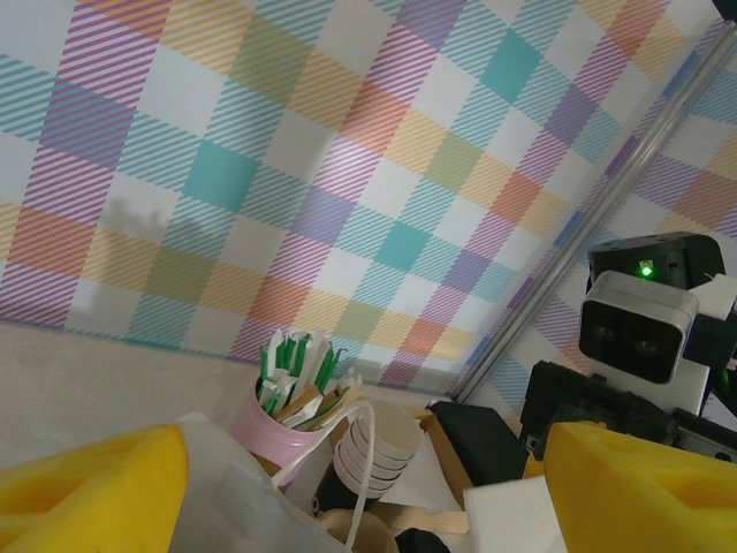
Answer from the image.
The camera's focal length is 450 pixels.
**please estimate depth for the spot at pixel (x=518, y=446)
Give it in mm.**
905 mm

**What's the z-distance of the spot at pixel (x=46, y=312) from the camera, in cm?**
66.4 cm

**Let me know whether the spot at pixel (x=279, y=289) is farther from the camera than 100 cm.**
No

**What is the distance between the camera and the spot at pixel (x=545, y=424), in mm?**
252 mm

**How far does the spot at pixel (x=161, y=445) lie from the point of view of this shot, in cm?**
8.3 cm

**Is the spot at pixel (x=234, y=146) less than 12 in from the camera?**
No

